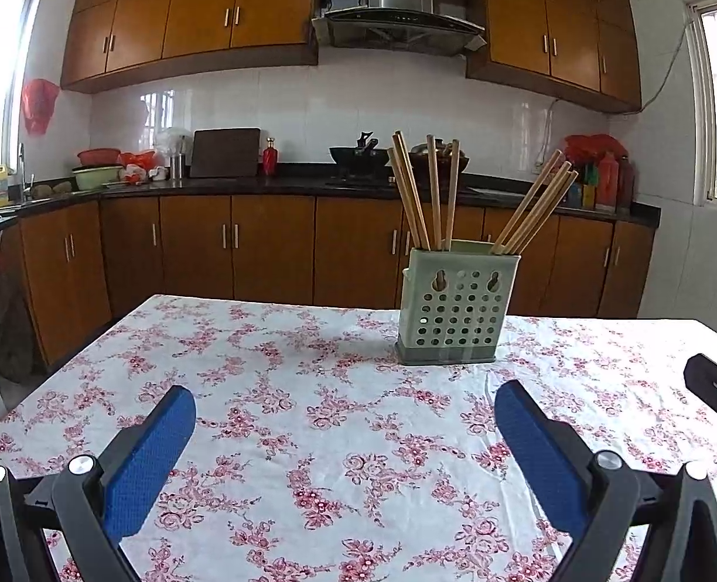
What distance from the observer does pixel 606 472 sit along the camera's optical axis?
2.36 inches

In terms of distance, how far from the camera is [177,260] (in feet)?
5.040

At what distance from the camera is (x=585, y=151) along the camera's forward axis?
1.740 metres

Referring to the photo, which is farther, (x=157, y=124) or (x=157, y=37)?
(x=157, y=124)

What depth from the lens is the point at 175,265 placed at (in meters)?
1.543

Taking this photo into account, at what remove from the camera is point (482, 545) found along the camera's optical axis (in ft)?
0.617

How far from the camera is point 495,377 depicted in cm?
39.6

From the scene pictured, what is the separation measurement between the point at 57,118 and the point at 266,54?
1369 millimetres

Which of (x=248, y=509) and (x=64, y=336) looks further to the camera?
(x=64, y=336)

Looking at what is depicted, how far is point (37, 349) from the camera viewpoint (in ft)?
3.493

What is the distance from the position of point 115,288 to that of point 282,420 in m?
1.747

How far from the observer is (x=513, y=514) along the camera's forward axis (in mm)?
211

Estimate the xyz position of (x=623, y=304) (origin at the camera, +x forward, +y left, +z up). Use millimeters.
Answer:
(1663, -1517, -87)

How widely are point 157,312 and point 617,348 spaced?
72.7cm

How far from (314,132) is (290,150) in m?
0.173

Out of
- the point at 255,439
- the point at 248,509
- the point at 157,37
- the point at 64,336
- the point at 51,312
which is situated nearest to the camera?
the point at 248,509

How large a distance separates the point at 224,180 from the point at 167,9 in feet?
3.521

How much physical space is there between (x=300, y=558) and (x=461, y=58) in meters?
2.284

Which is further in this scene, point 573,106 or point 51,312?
point 573,106

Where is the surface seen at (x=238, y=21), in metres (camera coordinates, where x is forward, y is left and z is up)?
(1.343, 0.578, 1.326)

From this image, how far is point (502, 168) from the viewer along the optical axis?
1.965 meters

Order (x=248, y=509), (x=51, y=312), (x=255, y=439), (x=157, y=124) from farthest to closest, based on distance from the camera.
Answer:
(x=157, y=124)
(x=51, y=312)
(x=255, y=439)
(x=248, y=509)

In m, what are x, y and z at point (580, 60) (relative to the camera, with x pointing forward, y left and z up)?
(1.412, -1.247, 1.258)
